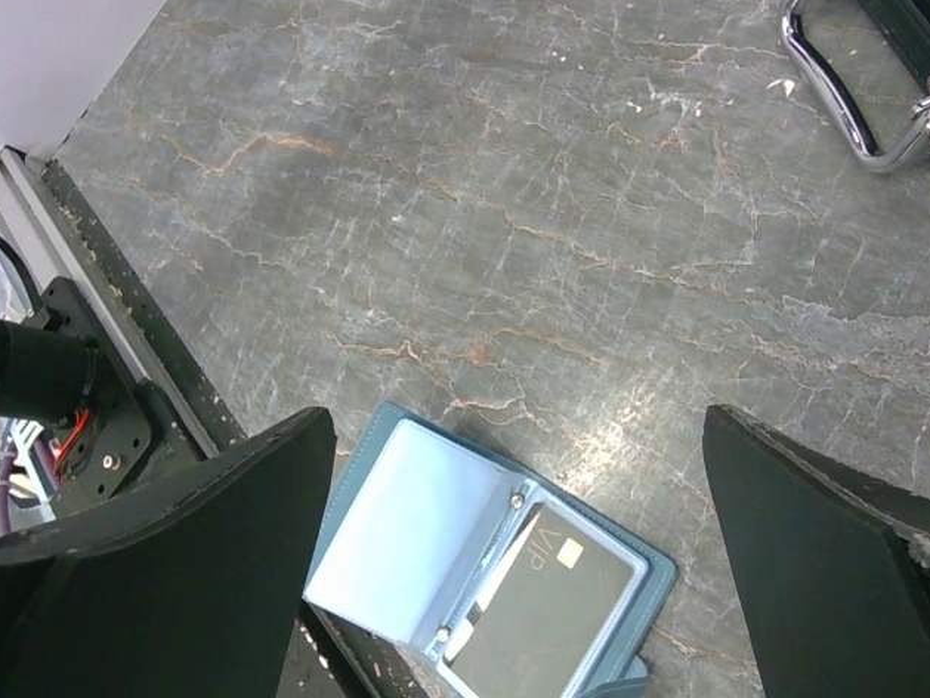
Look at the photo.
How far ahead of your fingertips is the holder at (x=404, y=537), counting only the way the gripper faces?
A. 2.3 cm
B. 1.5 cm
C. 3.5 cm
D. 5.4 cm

C

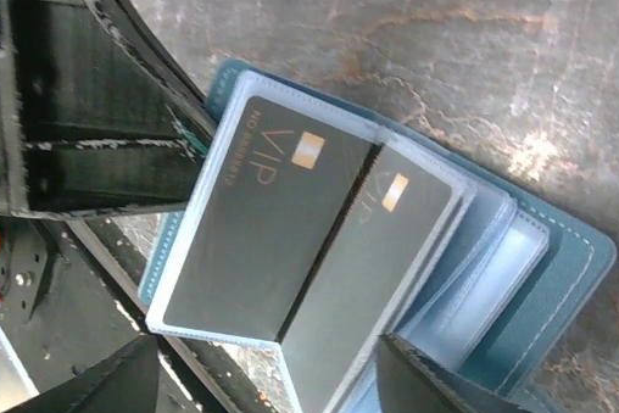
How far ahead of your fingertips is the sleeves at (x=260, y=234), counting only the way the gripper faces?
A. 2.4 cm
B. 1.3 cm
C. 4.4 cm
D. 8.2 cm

C

